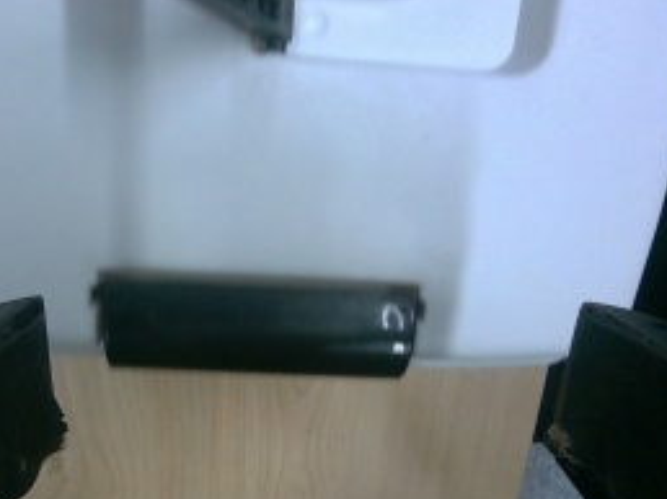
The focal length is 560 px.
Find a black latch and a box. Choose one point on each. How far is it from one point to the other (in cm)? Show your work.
Black latch: at (259, 327), depth: about 12.0 cm
Box: at (223, 161), depth: about 11.5 cm
Offset across the image: about 3.5 cm
Depth offset = 12.0 - 11.5 = 0.5 cm
Straight-line distance = sqrt(offset across the image^2 + depth offset^2) = sqrt(3.5^2 + 0.5^2) = 3.5 cm
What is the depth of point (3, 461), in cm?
7.8
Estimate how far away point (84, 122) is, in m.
0.11
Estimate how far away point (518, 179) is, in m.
0.12
